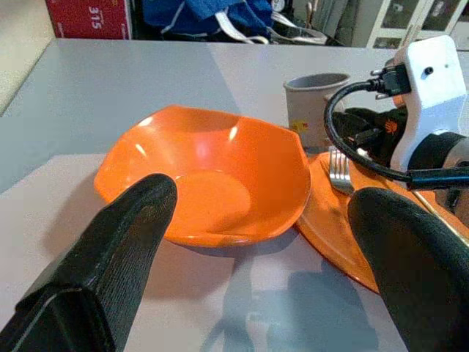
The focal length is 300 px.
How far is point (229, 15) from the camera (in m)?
0.781
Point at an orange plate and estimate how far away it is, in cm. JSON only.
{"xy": [238, 169], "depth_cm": 33.2}
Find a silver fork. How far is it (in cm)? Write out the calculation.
Location: (339, 174)
Endpoints: (329, 172), (348, 169)
Apparent span = sqrt((348 - 329)^2 + (172 - 169)^2) = 19 px
Physical span ≈ 2.3 cm
Distance = focal length * physical span / apparent span = 300 * 2.3 / 19 = 36.3 cm
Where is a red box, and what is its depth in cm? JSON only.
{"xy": [77, 18], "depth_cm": 63.4}
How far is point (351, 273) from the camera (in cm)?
25.0
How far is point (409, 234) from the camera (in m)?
0.072
